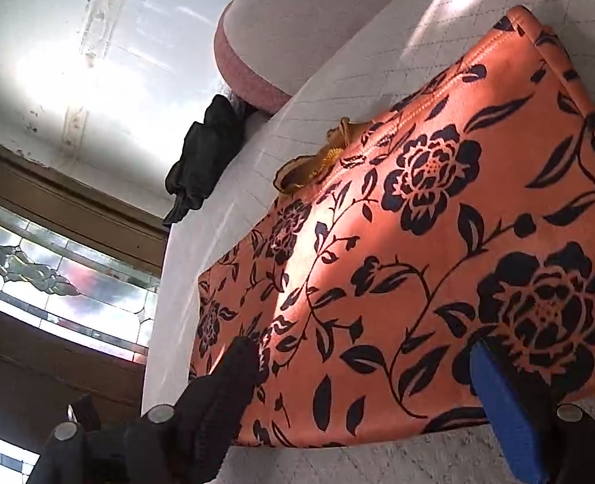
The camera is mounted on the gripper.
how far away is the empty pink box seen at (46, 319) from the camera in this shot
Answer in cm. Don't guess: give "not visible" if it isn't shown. not visible
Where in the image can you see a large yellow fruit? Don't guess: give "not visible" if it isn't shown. not visible
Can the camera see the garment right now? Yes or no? Yes
